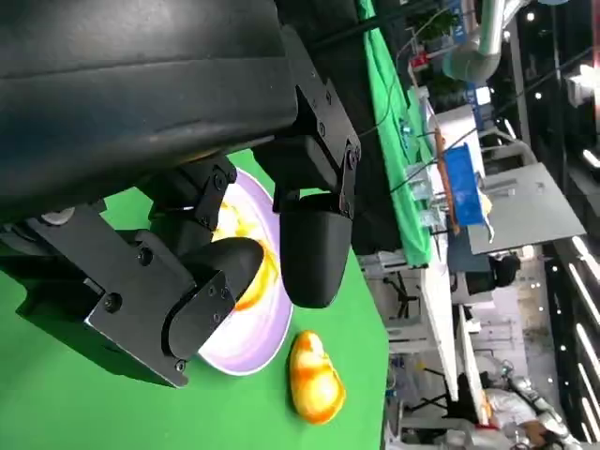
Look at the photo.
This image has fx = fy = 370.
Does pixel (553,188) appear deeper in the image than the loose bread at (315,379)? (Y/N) Y.
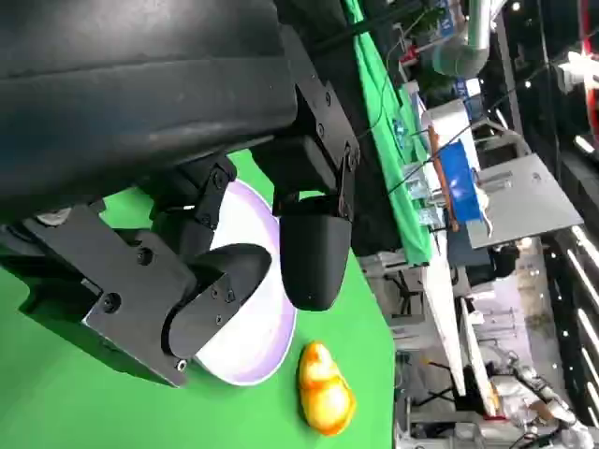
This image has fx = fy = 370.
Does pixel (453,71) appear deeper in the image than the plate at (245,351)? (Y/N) Y.
